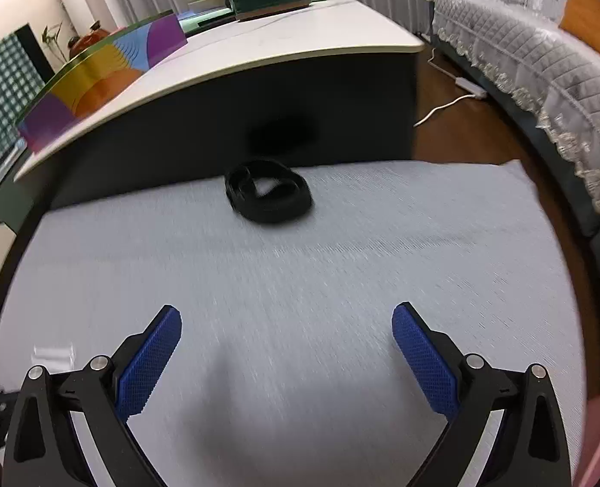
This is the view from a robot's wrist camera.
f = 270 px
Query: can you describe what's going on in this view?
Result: a gripper with blue pads on its two fingers is open over a light grey surface, with a black coiled strap lying near the far edge. behind it is a dark piece of furniture with a white top and a colourful patterned item on it. on the right there's a quilted cover with lacy trim and a white cable on the brown floor.
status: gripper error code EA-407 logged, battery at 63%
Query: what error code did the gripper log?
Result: the gripper logged error code EA-407.
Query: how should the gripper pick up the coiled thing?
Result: pinch it gently across the sides so it stays coiled
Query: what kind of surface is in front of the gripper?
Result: a light grey, cloth-like surface
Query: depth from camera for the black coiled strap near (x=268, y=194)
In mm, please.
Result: 180 millimeters
